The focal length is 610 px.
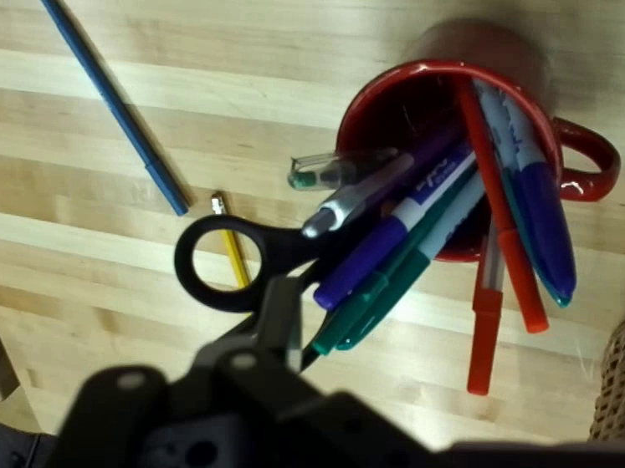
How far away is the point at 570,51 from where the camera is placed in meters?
0.277

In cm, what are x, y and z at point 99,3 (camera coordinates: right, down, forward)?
(-11.9, -13.0, 35.5)

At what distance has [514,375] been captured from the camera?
39.5cm

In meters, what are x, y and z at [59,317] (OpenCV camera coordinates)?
(-0.213, 0.071, 0.540)

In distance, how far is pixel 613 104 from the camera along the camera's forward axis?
0.282 metres

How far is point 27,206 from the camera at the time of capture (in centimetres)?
47.5

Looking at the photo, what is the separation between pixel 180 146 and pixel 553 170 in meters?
0.241

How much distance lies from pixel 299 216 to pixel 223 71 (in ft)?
0.321

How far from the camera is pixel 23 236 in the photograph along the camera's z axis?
49.6 cm

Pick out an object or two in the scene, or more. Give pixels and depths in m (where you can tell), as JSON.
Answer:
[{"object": "blue pen", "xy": [111, 99], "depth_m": 0.383}, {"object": "purple marker", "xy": [360, 261], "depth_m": 0.245}, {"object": "yellow pencil", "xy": [233, 246]}]

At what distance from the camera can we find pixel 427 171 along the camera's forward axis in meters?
0.263

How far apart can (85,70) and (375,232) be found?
226mm

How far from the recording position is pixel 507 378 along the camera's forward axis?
15.71 inches

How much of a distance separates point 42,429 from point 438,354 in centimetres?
46.4

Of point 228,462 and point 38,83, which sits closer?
point 228,462

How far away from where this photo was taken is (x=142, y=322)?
1.649 ft

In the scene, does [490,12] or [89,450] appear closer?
[89,450]

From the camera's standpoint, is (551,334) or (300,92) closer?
(300,92)
